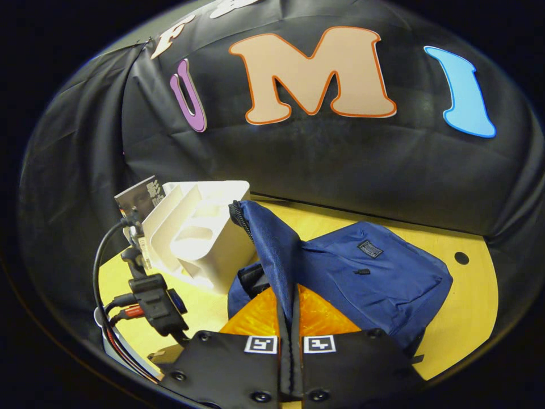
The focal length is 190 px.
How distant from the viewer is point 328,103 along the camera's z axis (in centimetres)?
33.6

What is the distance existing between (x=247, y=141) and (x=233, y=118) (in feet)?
0.307

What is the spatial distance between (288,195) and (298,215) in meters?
0.084

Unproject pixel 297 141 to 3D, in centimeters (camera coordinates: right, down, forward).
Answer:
(6.4, -18.9, 45.2)

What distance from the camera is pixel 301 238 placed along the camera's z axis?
19.35 inches

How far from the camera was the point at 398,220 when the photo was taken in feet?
1.526

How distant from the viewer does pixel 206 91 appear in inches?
16.78

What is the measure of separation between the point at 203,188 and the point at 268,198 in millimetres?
259

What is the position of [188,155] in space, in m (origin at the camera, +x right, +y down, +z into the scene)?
(-0.356, -0.232, 0.679)

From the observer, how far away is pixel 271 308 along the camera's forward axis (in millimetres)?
98

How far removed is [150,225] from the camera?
1.284 ft

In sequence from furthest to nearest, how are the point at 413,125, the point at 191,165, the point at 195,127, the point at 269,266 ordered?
the point at 191,165, the point at 195,127, the point at 413,125, the point at 269,266

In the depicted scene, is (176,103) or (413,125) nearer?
(413,125)

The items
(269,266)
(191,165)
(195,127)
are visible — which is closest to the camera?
(269,266)

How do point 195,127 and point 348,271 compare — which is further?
point 195,127

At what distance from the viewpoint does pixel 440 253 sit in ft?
1.084

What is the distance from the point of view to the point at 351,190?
48.0 centimetres

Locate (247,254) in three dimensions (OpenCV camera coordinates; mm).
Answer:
(-61, 131, 407)

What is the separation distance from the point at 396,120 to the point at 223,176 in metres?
0.613

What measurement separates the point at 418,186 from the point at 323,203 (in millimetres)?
302

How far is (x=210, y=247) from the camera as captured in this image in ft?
0.915

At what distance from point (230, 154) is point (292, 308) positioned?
57.8cm
